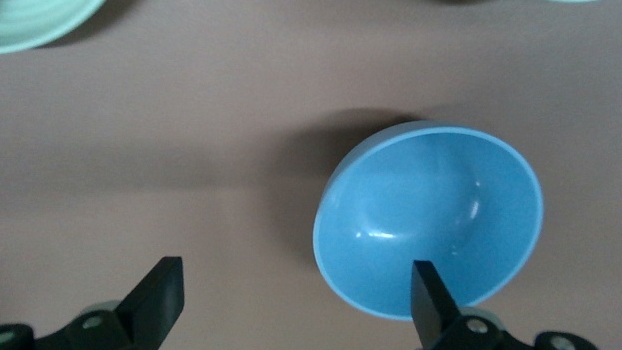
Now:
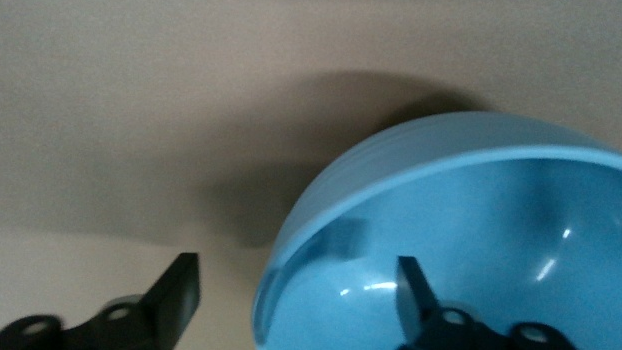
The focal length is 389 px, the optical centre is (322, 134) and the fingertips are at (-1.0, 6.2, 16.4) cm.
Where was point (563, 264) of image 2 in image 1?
[484, 202]
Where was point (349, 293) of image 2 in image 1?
[360, 236]
